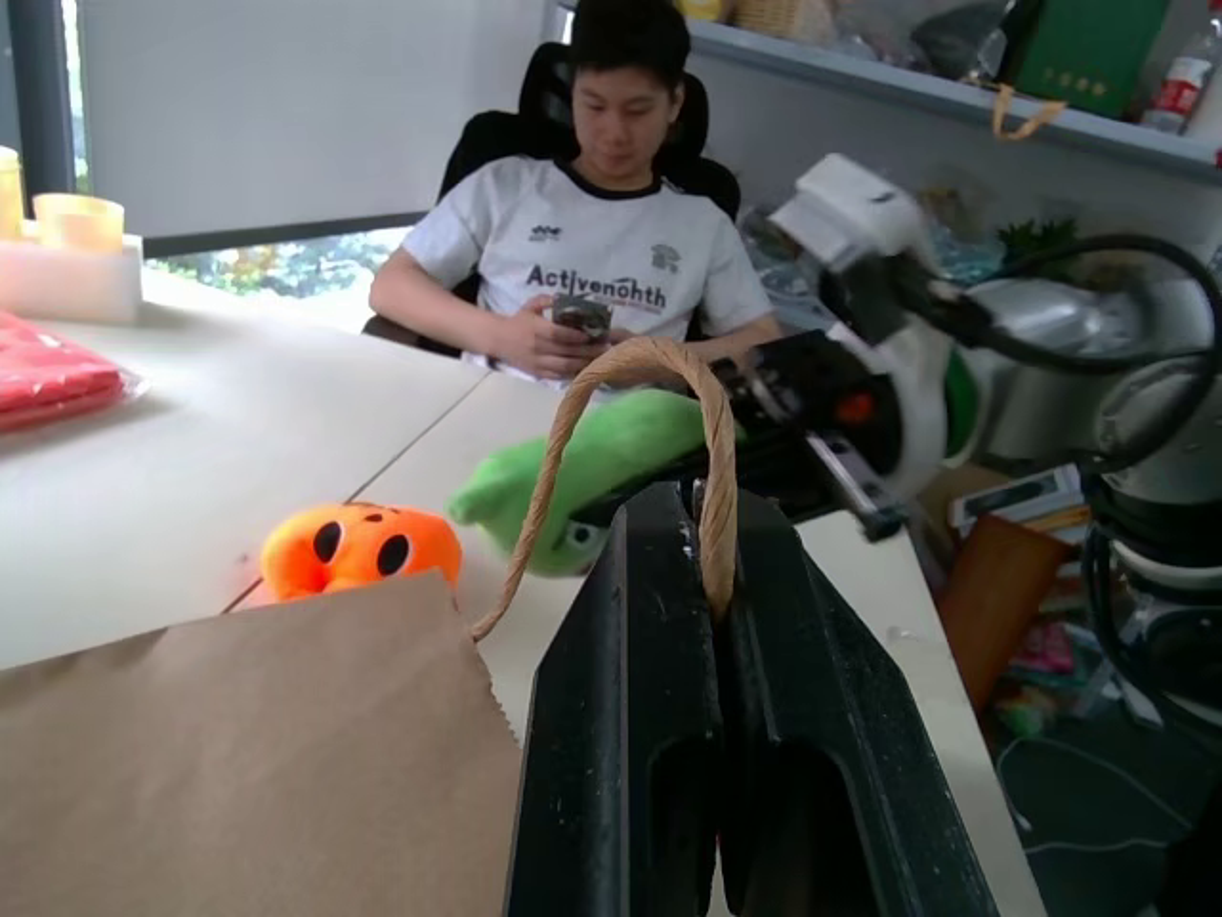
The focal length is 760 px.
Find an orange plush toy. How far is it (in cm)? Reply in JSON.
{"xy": [359, 551], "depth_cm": 35.7}
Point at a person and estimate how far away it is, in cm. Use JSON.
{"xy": [583, 237], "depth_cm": 107.3}
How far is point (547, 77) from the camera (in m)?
1.152
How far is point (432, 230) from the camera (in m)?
1.066
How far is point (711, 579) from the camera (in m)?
0.068
